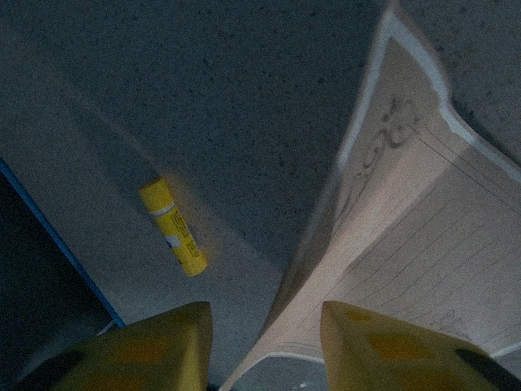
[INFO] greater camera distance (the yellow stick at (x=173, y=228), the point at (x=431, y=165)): The yellow stick at (x=173, y=228)
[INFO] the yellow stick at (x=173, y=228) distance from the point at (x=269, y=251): 4 inches
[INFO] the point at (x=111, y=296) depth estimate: 21 inches
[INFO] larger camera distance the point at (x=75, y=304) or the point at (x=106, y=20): The point at (x=75, y=304)
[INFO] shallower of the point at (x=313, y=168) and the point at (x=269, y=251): The point at (x=313, y=168)
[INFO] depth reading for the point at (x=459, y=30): 5 inches
